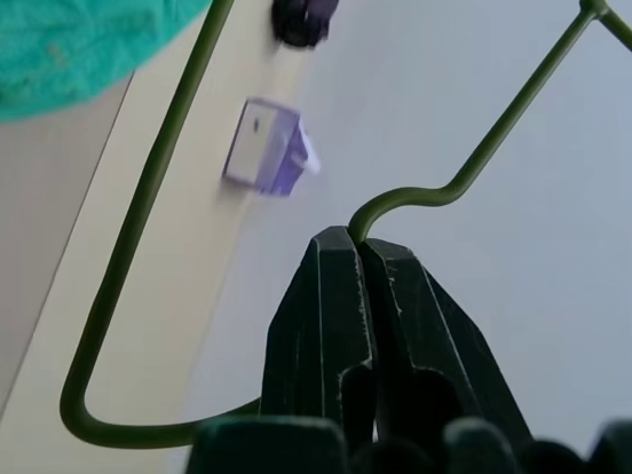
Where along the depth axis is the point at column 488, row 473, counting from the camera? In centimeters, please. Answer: 4.9 centimeters.
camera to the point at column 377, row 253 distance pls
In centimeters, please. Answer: 7.9 centimeters.
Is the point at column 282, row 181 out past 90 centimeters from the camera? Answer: No.
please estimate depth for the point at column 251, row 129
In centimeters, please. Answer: 48.4 centimeters.
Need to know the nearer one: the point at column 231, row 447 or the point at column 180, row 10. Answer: The point at column 231, row 447.
